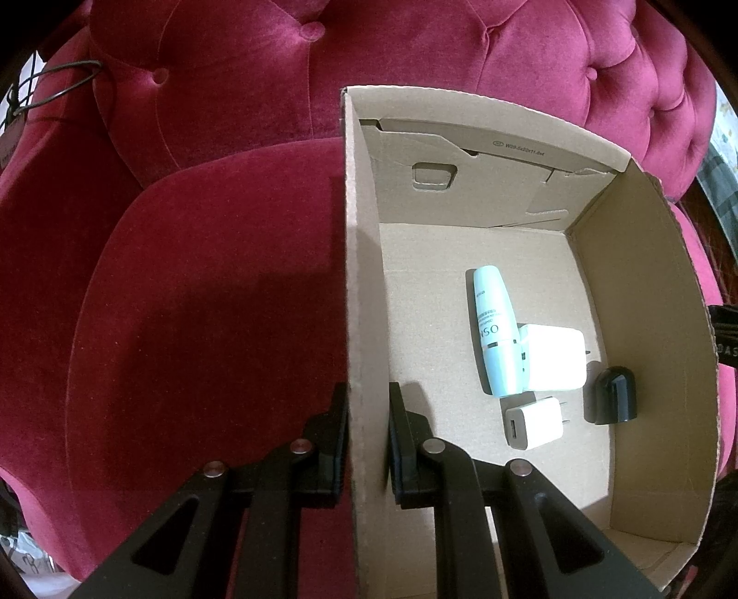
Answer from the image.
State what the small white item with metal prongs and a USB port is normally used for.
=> Charging devices from a wall outlet
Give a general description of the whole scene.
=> An open cardboard box sits on a deep red, button-tufted velvet seat. Inside it are a pale blue tube, two white plug-in chargers and a small black rounded object. The dark jaws of a gripper reach in from the bottom, on either side of the box's left wall.
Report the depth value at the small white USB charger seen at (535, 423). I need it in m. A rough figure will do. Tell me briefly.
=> Depth: 0.14 m.
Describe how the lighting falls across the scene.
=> Bright light with distinct shadows
